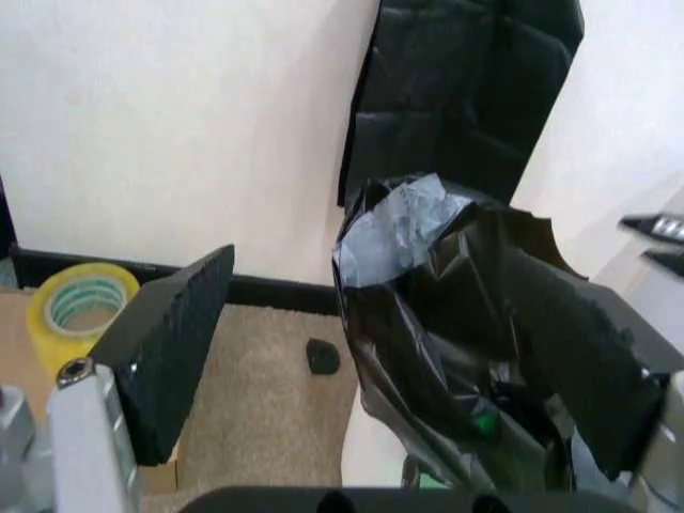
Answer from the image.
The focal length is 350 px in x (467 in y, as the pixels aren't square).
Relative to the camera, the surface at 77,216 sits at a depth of 20.6 in.
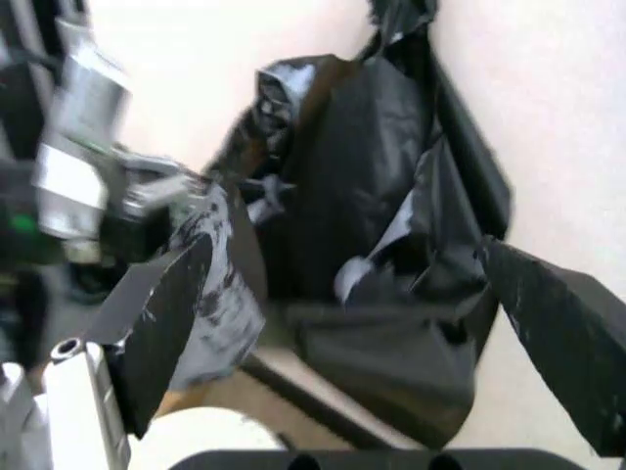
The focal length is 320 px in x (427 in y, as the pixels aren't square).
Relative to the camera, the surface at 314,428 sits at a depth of 26.2 in.
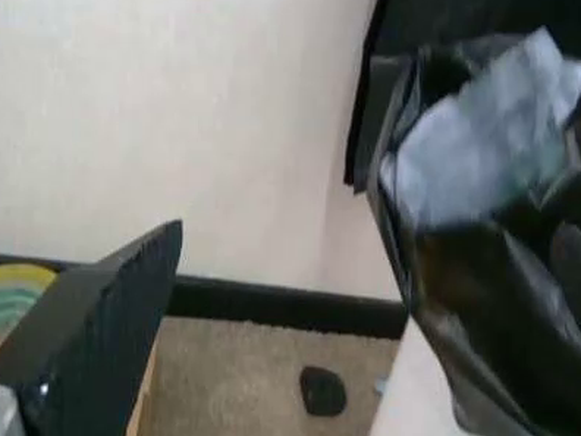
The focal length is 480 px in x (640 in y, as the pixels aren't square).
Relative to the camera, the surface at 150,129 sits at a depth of 21.3 in.
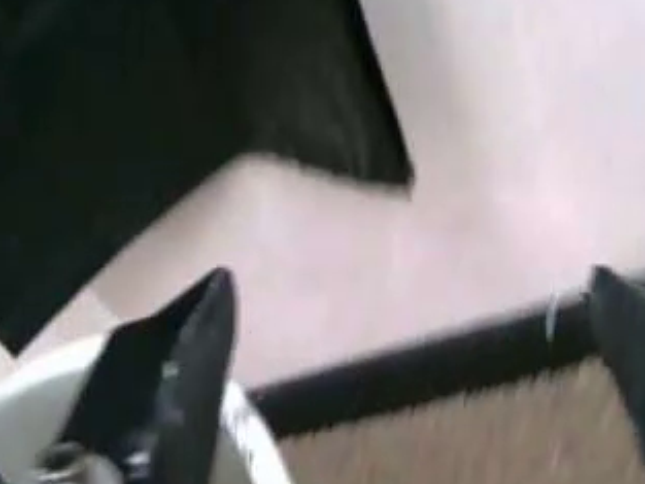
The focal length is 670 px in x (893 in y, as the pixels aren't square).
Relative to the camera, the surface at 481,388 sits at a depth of 19.9 in.
